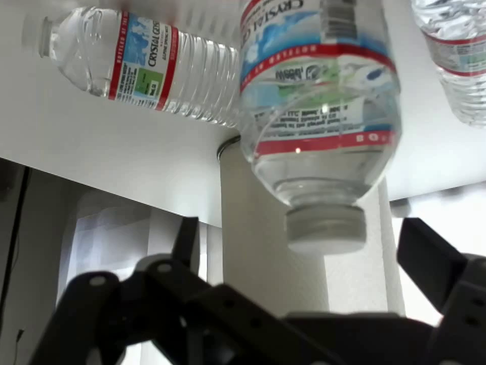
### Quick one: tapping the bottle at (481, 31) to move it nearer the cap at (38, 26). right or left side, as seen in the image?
right

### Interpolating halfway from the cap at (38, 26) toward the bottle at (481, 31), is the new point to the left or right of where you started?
right

